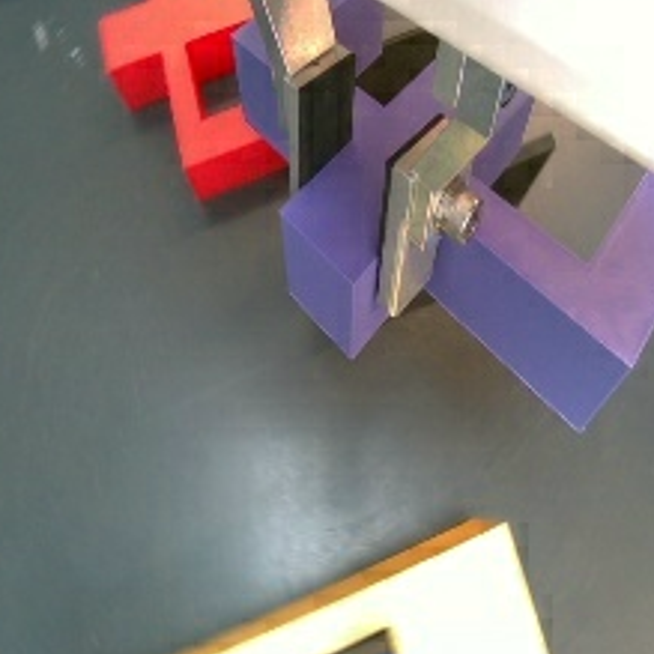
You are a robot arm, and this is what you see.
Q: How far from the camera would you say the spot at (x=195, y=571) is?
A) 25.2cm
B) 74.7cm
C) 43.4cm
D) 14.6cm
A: A
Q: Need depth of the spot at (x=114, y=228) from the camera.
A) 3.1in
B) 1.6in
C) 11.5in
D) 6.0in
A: C
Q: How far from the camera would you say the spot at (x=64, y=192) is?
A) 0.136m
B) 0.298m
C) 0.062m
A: B
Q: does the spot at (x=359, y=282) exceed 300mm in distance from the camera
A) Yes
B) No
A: B
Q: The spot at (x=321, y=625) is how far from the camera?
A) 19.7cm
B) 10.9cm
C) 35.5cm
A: A
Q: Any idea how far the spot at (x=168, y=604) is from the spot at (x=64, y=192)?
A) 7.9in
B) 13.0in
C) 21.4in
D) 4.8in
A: A
